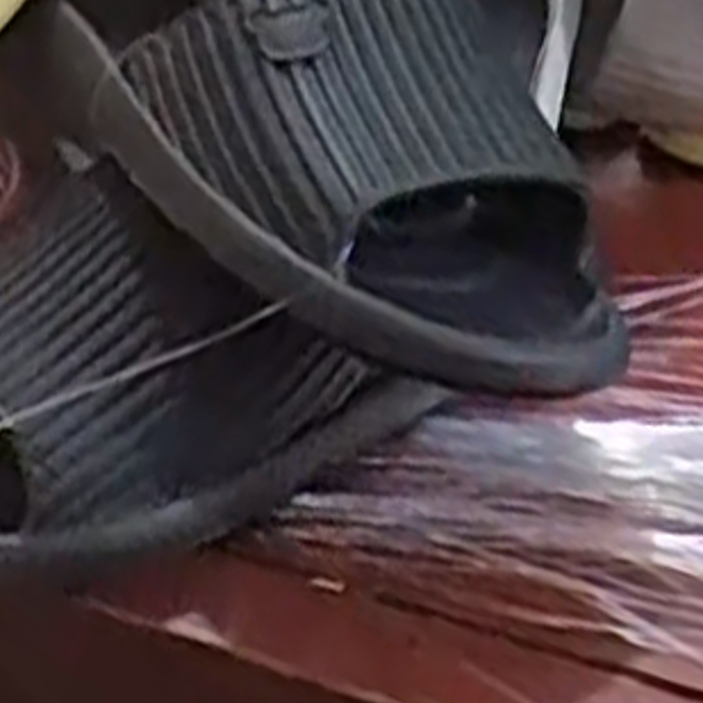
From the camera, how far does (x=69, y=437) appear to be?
0.44 m

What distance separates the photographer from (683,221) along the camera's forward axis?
2.117 feet

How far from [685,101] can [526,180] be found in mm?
201

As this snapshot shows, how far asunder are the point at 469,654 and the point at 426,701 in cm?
2.0

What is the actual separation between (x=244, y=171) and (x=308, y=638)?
0.13 meters

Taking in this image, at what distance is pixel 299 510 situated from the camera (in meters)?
0.48

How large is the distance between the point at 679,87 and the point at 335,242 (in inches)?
9.91

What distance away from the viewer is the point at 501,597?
1.468 feet

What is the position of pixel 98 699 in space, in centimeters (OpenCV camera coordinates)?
(-7.6, 10.6, 49.9)

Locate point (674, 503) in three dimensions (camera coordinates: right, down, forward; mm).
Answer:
(93, 44, 462)

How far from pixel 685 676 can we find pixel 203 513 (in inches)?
5.55

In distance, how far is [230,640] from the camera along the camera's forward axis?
44.7cm

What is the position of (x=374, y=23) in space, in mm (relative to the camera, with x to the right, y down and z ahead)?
(6, -92, 453)

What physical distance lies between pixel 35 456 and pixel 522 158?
15.5 cm

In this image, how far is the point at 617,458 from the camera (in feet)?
1.58

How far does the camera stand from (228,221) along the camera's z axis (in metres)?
0.43

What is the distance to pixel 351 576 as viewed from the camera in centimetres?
46.0

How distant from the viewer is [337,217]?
1.371ft

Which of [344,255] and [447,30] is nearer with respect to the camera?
[344,255]
